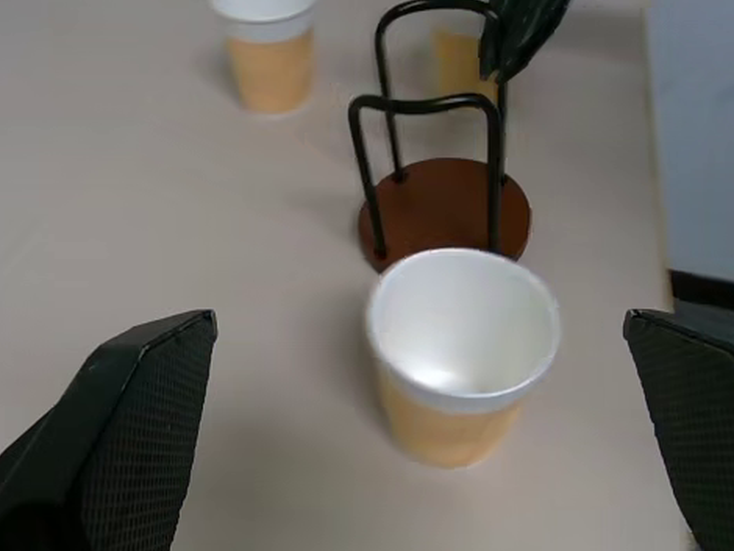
Q: how far behind the spot at (533, 339), depth-wise, is the spot at (338, 392) in centimeters?
A: 5.5
Q: Where along the depth axis is the spot at (380, 192), counting from the camera in centimeters?
A: 39.1
Q: For the spot at (153, 394) and the spot at (502, 364), whose distance to the camera is larger?
A: spot at (502, 364)
Q: From the camera's point of view, is the spot at (316, 159) or the spot at (492, 300) farther away?
A: spot at (316, 159)
Q: How far would I have to move to get from the spot at (153, 394) to the spot at (492, 300) in a straight line in centimeters?
A: 20.6
Q: Find the real distance, not the image one, between the spot at (502, 364) and the spot at (338, 392). (Unit: centimeters)
A: 8.3
Q: need distance the spot at (316, 159) to the spot at (533, 339)
(Unit: centimeters)
A: 22.6
